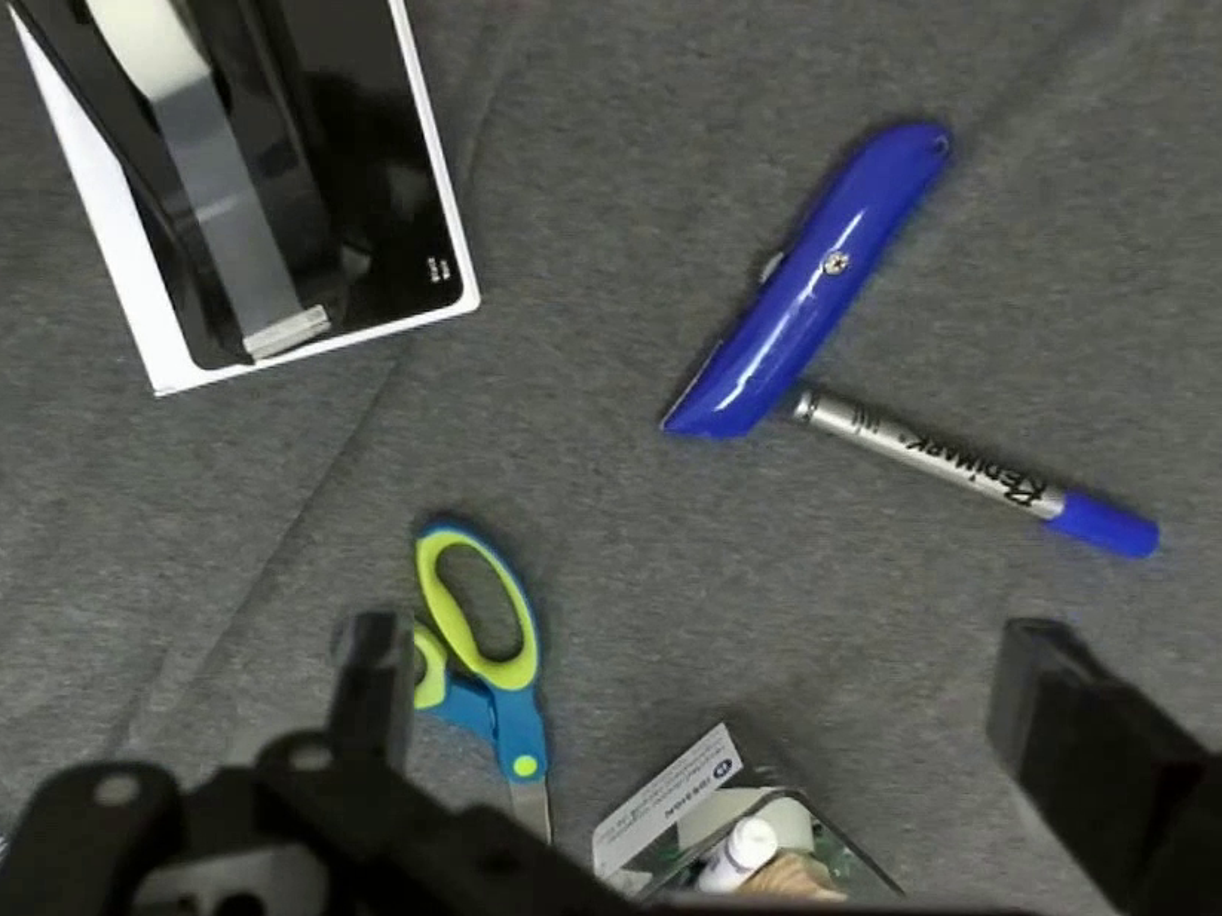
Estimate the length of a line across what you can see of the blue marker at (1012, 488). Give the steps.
Real span ≈ 15.7 cm
Edge pixels: (795, 401), (1156, 546)
Span in pixels = √((1156 - 795)² + (546 - 401)²) = 389 px
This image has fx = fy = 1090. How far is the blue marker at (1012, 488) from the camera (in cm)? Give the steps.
Distance = focal length · real span / span in pixels = 1090 · 15.7 / 389 = 44.0 cm
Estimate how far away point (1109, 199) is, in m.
0.40
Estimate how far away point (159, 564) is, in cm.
43.5
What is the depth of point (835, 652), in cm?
46.7
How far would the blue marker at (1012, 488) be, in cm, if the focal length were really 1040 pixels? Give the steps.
Distance = focal length · real span / span in pixels = 1040 · 15.7 / 389 = 42.0 cm
